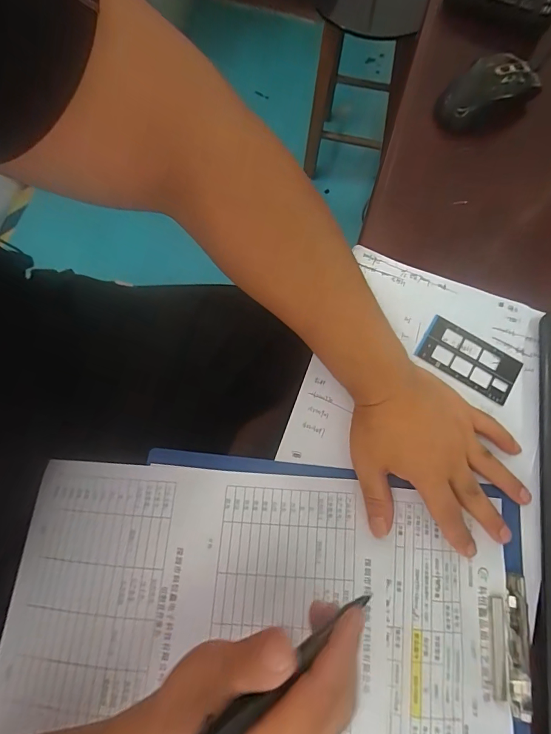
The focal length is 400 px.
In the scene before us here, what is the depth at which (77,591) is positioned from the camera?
12.87 inches

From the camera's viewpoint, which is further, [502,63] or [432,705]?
[502,63]

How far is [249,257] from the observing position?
249mm

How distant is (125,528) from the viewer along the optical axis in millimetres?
334

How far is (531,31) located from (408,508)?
55.0 centimetres

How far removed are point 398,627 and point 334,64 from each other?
0.99 meters

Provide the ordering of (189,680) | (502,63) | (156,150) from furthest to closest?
(502,63), (189,680), (156,150)

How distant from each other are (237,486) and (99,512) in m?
0.11

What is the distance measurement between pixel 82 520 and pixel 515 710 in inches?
14.14

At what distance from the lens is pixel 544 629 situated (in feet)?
0.98

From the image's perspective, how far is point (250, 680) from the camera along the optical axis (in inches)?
7.85

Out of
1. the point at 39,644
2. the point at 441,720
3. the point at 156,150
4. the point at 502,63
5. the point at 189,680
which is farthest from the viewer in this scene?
the point at 502,63

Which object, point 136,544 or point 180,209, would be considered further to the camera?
point 136,544

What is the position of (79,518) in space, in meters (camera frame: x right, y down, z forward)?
(-0.158, 0.124, 0.344)

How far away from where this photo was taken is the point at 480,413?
0.32 meters

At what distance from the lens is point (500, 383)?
346mm

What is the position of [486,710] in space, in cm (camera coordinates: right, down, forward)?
(15.6, 25.1, 28.9)

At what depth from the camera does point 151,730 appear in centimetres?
22.0

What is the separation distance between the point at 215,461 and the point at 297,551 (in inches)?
3.83

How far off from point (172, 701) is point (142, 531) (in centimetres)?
12.8

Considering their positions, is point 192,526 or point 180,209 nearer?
point 180,209

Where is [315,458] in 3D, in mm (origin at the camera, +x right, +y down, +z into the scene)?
(36, 78, 341)

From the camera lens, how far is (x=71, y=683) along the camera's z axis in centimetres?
31.0
